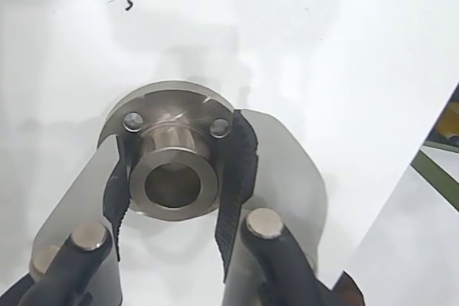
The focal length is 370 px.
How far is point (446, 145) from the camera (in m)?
0.656
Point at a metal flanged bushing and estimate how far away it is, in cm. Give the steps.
Position in the image: (173, 128)
Edges: (151, 215), (173, 83)
Span in pixels = √((173 - 151)² + (215 - 83)²) = 134 px
Real span ≈ 4.5 cm
Distance from the camera = focal length × real span / span in pixels = 370 × 4.5 / 134 = 12.4 cm
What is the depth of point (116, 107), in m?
0.128
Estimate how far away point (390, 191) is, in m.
0.148
